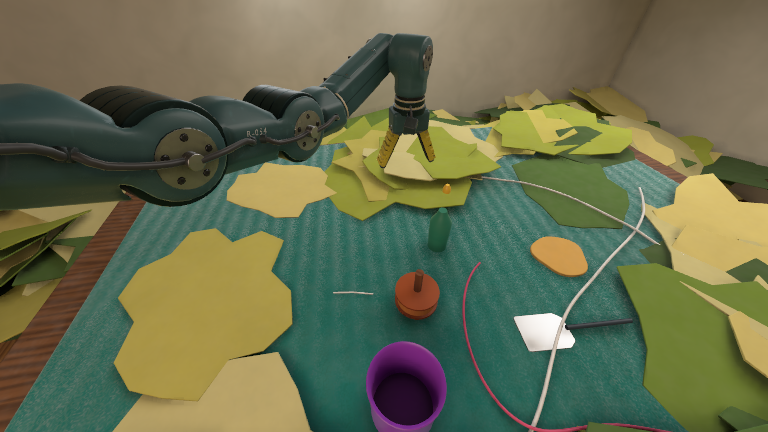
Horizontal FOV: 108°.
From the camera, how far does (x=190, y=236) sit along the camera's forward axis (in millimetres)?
934

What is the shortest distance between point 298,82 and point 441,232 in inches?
90.51

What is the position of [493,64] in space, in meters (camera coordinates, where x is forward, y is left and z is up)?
(2.826, -1.094, 1.514)

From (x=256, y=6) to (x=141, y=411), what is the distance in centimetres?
254.8

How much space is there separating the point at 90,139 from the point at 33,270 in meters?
2.15

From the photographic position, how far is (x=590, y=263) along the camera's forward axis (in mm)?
853

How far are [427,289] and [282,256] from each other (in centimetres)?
45.8

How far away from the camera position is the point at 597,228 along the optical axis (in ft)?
3.17

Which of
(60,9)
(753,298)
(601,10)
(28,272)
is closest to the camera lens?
(753,298)

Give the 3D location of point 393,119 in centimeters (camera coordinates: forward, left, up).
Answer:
(59.2, -2.0, 20.2)

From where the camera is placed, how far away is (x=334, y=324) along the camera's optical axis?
2.330 feet

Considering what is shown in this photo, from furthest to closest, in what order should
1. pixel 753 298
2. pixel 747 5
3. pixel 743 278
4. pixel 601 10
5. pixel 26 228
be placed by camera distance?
1. pixel 601 10
2. pixel 747 5
3. pixel 26 228
4. pixel 743 278
5. pixel 753 298

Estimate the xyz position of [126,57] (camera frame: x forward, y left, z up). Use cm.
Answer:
(214.0, 194.8, 119.9)

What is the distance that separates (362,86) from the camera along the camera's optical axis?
49.3cm

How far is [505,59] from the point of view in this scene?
2.82m

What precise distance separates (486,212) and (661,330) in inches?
21.25

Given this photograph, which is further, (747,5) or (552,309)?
(747,5)

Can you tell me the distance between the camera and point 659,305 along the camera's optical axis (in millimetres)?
722

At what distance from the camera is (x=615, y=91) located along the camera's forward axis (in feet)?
10.59

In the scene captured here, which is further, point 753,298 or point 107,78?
point 107,78

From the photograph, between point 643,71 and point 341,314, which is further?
point 643,71

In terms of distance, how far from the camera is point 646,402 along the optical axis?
1.913 ft

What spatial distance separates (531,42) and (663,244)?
8.700 ft
